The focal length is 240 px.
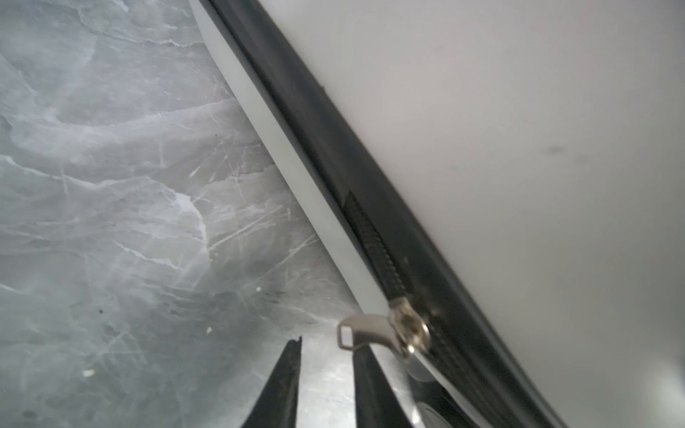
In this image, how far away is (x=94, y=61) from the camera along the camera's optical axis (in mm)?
225

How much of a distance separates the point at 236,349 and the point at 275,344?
2.6cm

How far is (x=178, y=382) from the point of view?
0.151 m

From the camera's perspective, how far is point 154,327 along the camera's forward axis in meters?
0.159

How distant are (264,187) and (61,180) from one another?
15.2cm

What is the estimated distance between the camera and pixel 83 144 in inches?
7.72

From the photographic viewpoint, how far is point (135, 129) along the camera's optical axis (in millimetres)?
207

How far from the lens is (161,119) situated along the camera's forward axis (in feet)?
0.702

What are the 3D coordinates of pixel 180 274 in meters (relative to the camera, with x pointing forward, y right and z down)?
(0.173, -0.109, 0.039)

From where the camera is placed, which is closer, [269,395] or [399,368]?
[269,395]

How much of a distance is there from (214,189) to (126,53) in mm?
170

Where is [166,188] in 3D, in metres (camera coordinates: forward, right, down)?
(0.193, -0.133, -0.022)

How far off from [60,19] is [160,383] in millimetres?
339

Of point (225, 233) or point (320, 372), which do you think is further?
point (225, 233)

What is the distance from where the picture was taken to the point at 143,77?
0.227 metres

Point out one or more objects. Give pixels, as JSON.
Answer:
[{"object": "black zipper band", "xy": [334, 148]}]

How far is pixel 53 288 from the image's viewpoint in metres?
0.158

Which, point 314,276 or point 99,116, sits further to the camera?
point 99,116
